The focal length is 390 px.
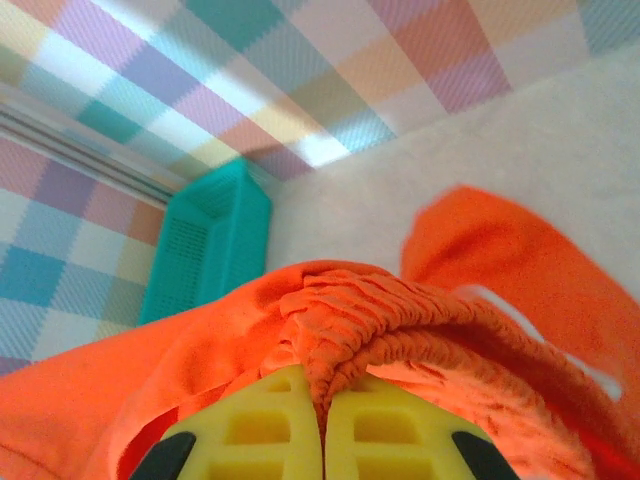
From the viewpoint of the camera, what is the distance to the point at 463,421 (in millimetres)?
65

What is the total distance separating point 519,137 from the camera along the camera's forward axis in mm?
486

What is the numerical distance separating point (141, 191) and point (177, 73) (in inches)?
13.99

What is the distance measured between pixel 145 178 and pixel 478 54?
66.9cm

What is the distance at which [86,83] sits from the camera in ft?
1.948

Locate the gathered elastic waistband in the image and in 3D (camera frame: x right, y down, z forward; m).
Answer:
(350, 310), at (0.008, 0.015, 0.086)

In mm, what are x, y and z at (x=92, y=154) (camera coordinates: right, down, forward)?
(-433, -169, 757)

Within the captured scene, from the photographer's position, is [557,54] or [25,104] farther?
[25,104]

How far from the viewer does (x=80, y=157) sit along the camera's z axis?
0.745 metres

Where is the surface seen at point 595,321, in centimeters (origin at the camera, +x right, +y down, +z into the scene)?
(25.2, 7.2, 35.0)

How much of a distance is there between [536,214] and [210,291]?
60.8cm

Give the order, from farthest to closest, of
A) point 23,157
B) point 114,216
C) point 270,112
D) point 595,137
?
point 114,216, point 23,157, point 270,112, point 595,137

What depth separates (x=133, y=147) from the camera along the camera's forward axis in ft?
2.425

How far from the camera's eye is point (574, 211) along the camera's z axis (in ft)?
1.355

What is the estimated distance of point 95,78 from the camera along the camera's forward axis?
22.95 inches

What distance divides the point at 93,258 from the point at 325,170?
0.473m

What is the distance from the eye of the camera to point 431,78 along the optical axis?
0.519 metres

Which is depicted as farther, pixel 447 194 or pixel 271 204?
pixel 271 204
